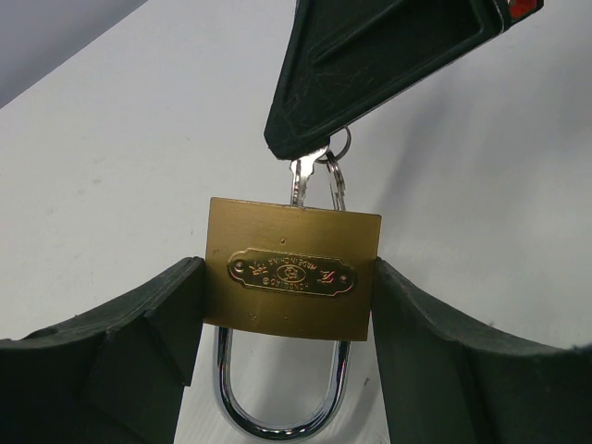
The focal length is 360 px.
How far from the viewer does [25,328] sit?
0.251 m

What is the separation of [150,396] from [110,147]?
0.336 m

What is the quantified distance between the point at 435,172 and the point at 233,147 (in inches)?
6.78

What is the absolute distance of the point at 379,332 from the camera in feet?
0.410

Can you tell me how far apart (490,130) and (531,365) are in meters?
0.273

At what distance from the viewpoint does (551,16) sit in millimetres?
343

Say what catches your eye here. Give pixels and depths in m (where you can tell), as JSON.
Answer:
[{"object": "silver key", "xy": [298, 181], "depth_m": 0.147}, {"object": "steel shackle", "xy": [277, 407], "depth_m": 0.189}, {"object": "brass padlock", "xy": [290, 269], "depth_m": 0.136}, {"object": "key ring", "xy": [339, 148]}]

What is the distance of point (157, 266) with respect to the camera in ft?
0.854

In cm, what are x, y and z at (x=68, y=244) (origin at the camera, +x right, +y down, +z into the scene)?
(-18.9, 1.6, 29.3)

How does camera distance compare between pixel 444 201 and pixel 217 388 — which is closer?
pixel 217 388

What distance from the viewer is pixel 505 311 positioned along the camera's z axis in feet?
0.637

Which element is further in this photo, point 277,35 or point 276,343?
point 277,35

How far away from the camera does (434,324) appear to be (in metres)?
0.082

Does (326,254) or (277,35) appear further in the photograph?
(277,35)

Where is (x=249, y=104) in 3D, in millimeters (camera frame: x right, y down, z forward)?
(-50, -121, 359)

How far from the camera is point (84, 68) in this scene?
49.0 centimetres

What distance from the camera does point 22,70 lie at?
1.711ft

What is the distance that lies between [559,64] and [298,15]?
0.290m
